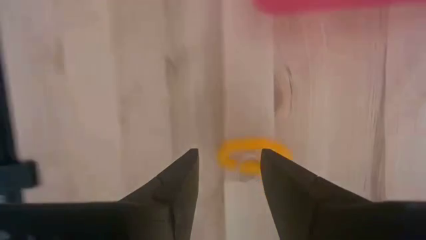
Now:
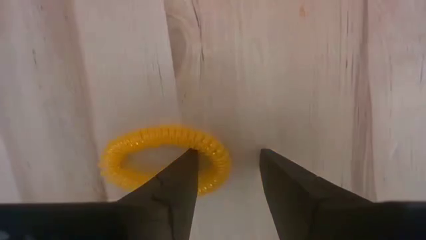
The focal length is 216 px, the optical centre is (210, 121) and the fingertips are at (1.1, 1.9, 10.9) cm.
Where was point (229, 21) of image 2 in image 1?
[308, 87]
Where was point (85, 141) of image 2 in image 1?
[218, 144]
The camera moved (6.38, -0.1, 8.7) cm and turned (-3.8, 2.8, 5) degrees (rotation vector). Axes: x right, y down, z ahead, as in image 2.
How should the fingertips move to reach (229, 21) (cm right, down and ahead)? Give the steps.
In image 1: (308, 87)
Lens distortion: small
Without the rotation = (308, 87) rotated by (3.8, -2.8, -5) degrees = (293, 65)
Parallax in x = 293 − 229 = 64 px
Pixels from centre = 293 − 210 = 83 px
Depth = (focal length × move right − pixels from centre × move ahead) / parallax = (216 × 6.38 − 83 × 8.7) / 64 = (1378.08 − 722.1) / 64 = 655.98 / 64 = 10.2 cm
Right of the camera = (x − centre x) × depth / focal length = (229 − 210) × 10.2 / 216 = 0.9 cm
Down from the camera = (y − centre y) × depth / focal length = (21 − 121) × 10.2 / 216 = -4.7 cm
From the fingertips = (right, down, depth) − fingertips = (0.9, -4.7, 10.2) − (1.1, 1.9, 10.9) = (-0.2, -6.6, -0.7) cm
Between the fingers? no
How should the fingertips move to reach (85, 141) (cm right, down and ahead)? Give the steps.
In image 1: (218, 144)
Lens distortion: small
Without the rotation = (218, 144) rotated by (3.8, -2.8, -5) degrees = (209, 129)
Parallax in x = 209 − 85 = 124 px
Pixels from centre = 209 − 210 = -1 px
Depth = (focal length × move right − pixels from centre × move ahead) / parallax = (216 × 6.38 − (-1) × 8.7) / 124 = (1378.08 − (-8.7)) / 124 = 1386.78 / 124 = 11.2 cm
Right of the camera = (x − centre x) × depth / focal length = (85 − 210) × 11.2 / 216 = -6.5 cm
Down from the camera = (y − centre y) × depth / focal length = (141 − 121) × 11.2 / 216 = 1.0 cm
From the fingertips = (right, down, depth) − fingertips = (-6.5, 1.0, 11.2) − (1.1, 1.9, 10.9) = (-7.6, -0.9, 0.3) cm
Between the fingers? no
